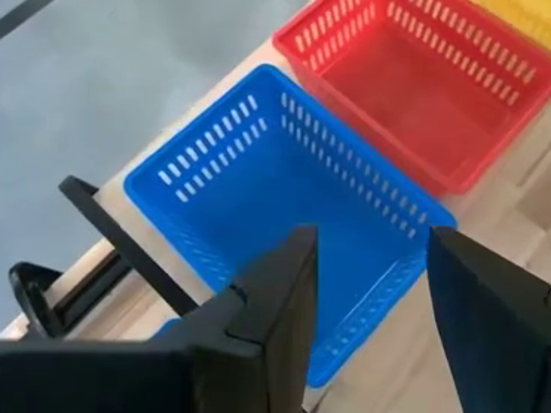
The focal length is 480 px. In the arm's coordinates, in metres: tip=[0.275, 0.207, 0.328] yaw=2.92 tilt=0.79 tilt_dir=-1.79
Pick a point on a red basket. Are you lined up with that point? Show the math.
Red basket: pixel (431, 70)
Where the gripper would land if it went straight down: (361, 326)
Error right in the image ~ 0.059 m
Error up in the image ~ 0.191 m
Image right, in the arm's axes = (cos(yaw), sin(yaw)) = (cos(2.92), sin(2.92)) = (-0.976, 0.220)
Image up, in the arm's axes = (-sin(yaw), cos(yaw)) = (-0.220, -0.976)
Move = error right * image right + error up * image up = 0.059 * (-0.976, 0.220) + 0.191 * (-0.220, -0.976) = (-0.100, -0.173) m
Target = tip + move = (0.275, 0.207) + (-0.100, -0.173) = (0.175, 0.034) m
Distance to move = sqrt((-0.100)**2 + (-0.173)**2) = 0.200 m
Lined up (within 0.02 m)? 0.200 >= 0.02, so no
